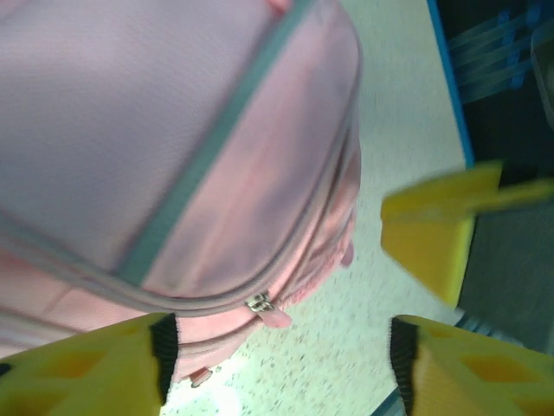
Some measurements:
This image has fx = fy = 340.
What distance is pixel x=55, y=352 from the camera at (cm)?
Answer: 7.0cm
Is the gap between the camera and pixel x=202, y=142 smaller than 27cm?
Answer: yes
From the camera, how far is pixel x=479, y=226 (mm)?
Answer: 113mm
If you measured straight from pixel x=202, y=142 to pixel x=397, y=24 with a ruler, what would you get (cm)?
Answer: 50.3cm
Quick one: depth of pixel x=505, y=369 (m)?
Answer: 0.069m
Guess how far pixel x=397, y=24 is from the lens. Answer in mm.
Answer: 520mm
